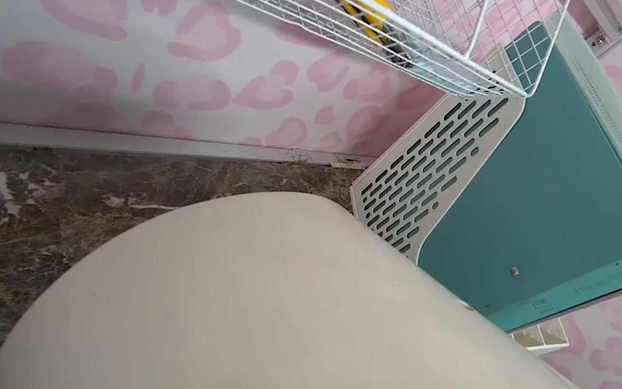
### So which is further, pixel <515, 212> or pixel <86, 95>? Return JSON.
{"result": "pixel <86, 95>"}

### So which is further, pixel <578, 4> or pixel <90, 67>? Return JSON.
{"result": "pixel <578, 4>"}

### So which is further, pixel <331, 184> or pixel <26, 240>? Return JSON.
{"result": "pixel <331, 184>"}

### please estimate depth for pixel <149, 42>
(in inches) Return JSON.
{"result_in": 13.4}

### Estimate the distance that separates pixel <578, 4> and pixel <26, 240>. (in inches) Return JSON.
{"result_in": 25.3}

### Give the 3D distance separating pixel <90, 67> and pixel <149, 42>. (in inches) Return JSON.
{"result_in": 2.0}

